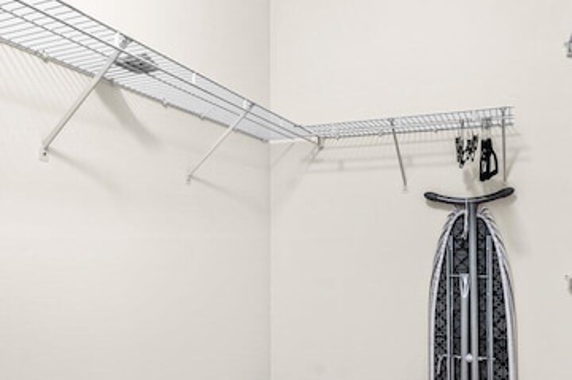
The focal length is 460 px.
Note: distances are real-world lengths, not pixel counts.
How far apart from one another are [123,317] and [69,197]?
17.1 inches

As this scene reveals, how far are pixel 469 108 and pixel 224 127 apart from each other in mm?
1162

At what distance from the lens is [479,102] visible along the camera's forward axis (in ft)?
6.97

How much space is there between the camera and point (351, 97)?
7.90ft

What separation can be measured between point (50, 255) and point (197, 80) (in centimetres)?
77

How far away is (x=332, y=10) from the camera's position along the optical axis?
2.50 meters

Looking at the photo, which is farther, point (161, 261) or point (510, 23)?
point (510, 23)

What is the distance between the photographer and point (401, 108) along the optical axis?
2.29 meters

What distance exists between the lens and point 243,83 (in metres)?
2.36

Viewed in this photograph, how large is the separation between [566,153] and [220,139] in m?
1.52

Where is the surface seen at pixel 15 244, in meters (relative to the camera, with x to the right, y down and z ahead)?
(-0.69, 0.15, 1.27)

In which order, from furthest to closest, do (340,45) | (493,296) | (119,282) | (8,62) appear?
1. (340,45)
2. (493,296)
3. (119,282)
4. (8,62)

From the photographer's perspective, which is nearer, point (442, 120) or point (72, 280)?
point (72, 280)

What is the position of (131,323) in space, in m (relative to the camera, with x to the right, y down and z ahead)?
(-0.52, 0.46, 1.60)

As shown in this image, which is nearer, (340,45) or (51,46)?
(51,46)

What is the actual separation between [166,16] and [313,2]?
38.2 inches

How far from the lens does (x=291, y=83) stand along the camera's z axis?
101 inches

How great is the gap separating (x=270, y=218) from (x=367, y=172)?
60cm

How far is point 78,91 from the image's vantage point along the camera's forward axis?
4.94ft

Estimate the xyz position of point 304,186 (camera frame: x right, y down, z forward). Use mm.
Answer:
(108, -11, 2469)

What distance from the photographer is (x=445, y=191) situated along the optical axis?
213cm

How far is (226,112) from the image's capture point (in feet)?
6.55

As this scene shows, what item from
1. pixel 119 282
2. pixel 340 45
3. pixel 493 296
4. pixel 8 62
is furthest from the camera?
pixel 340 45
